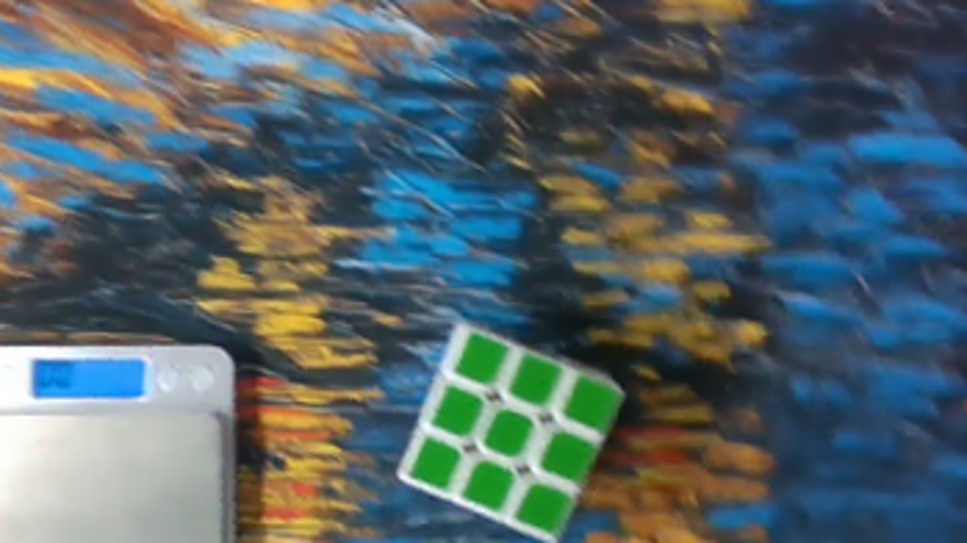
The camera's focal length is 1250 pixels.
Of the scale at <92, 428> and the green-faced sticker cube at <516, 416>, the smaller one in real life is the green-faced sticker cube.
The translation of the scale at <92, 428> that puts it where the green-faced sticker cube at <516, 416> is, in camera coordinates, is 145 millimetres to the right, 5 millimetres up and 48 millimetres back.
